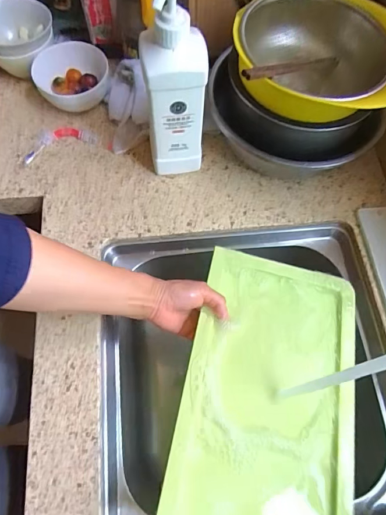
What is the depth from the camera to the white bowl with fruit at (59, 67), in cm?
63.4
